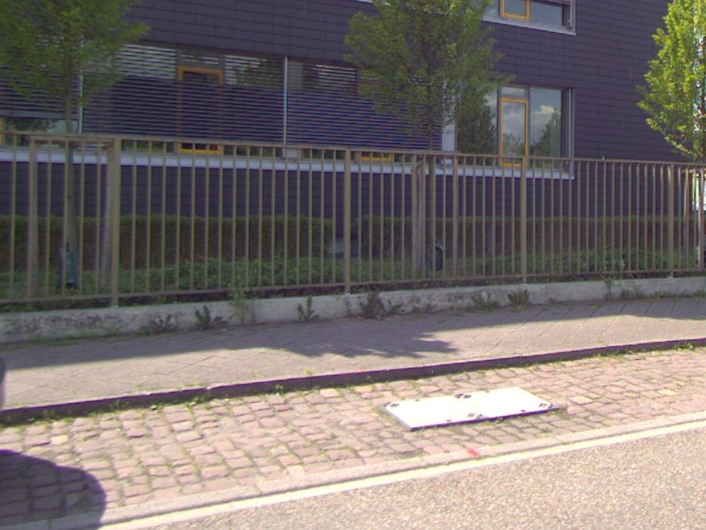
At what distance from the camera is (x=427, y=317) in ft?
28.4

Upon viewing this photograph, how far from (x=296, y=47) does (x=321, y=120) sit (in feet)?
5.37

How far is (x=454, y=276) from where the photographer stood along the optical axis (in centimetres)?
1007

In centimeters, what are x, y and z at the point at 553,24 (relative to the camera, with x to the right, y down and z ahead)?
(538, -623, 2028)

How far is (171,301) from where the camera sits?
8.63 metres

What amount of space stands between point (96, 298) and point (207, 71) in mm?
12606

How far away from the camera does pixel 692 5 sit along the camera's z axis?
12.2 m

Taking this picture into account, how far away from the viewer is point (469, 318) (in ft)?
28.2

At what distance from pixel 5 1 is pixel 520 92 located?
13.8 meters

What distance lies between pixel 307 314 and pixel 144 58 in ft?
31.8

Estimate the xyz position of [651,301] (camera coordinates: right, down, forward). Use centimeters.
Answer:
(386, 48, 981)

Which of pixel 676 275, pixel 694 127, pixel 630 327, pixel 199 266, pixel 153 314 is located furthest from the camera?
pixel 694 127

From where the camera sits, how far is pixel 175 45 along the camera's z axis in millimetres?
16818

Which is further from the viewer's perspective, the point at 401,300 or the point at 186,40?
the point at 186,40

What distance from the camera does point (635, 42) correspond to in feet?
70.1

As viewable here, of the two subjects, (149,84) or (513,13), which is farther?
(513,13)

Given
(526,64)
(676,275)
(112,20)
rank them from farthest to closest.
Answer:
1. (526,64)
2. (676,275)
3. (112,20)

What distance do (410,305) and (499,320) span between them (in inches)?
51.7

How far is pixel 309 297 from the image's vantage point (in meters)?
9.17

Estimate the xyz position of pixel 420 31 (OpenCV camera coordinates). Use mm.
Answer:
(946, -3182, 10940)

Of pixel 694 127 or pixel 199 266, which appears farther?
pixel 694 127

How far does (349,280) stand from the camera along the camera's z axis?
9776 mm

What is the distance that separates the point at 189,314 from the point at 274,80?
32.6 feet
